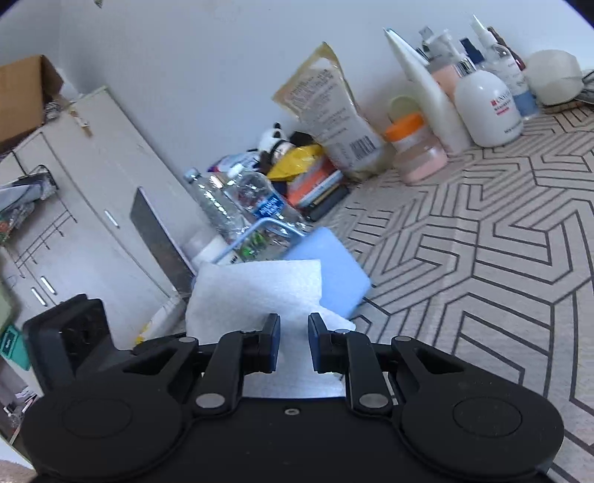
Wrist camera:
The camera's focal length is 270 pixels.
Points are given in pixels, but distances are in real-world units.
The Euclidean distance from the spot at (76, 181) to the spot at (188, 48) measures 67.4 cm.
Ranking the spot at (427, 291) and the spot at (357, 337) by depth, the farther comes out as the spot at (427, 291).
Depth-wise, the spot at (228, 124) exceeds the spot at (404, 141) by 39.2 cm.
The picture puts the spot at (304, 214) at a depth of 46.7 cm.
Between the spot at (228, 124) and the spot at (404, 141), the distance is 57.1 cm.
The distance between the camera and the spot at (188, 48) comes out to 59.7 cm.
